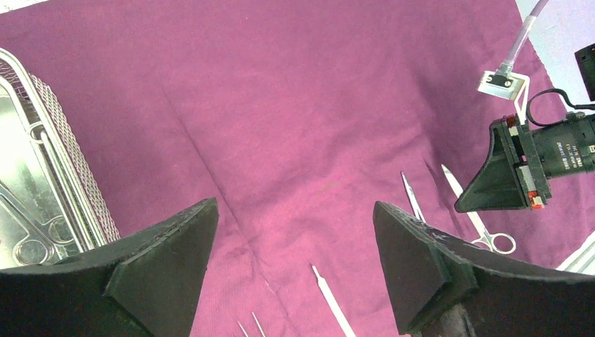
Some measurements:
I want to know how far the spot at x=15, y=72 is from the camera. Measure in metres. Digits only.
0.230

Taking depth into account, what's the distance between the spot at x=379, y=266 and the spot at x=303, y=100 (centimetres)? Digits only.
22.9

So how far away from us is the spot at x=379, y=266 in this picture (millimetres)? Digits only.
381

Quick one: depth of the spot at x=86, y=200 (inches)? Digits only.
9.4

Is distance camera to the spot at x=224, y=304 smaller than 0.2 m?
Nope.

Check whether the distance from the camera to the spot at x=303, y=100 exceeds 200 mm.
Yep.

